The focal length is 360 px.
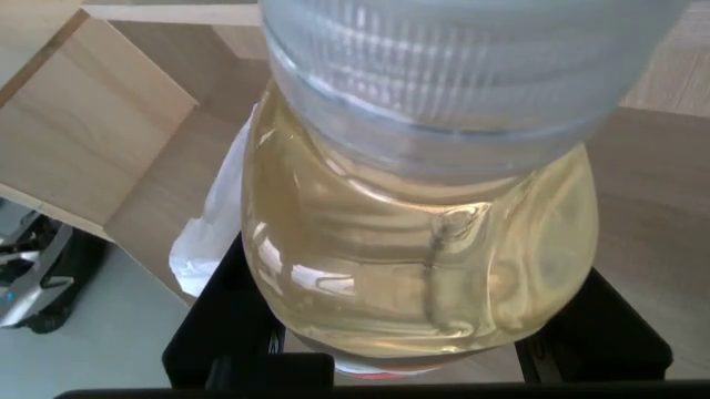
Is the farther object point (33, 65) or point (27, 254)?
point (27, 254)

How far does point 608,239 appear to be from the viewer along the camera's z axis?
0.366 metres

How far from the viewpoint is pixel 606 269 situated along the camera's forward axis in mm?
355

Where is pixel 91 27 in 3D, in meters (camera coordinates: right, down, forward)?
(-0.455, -0.299, 0.625)

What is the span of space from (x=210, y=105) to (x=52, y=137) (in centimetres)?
28.7

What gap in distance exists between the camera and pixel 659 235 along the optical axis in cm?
35.1

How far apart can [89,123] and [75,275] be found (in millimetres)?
1406

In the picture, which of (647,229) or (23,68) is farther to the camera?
(23,68)

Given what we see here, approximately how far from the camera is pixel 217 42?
78.7 centimetres

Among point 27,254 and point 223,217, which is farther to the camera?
point 27,254

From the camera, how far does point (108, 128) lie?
27.37 inches

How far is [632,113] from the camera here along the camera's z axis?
0.414 meters

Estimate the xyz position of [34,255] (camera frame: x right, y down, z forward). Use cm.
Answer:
(-147.9, 26.3, 167.2)

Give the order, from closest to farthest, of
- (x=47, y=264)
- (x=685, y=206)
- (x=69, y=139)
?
(x=685, y=206) < (x=69, y=139) < (x=47, y=264)

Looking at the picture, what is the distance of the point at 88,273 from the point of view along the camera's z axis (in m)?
1.737

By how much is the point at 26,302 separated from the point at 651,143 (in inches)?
85.75

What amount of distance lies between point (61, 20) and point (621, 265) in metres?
0.906

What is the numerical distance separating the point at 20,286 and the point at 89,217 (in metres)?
1.303

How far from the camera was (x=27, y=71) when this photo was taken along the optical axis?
1.929 ft

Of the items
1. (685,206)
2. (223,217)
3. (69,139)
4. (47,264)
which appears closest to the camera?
(685,206)

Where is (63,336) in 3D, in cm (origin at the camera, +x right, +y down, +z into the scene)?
(-131.4, 62.4, 163.3)

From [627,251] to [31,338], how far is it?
7.654ft

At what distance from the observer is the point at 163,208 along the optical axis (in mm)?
688
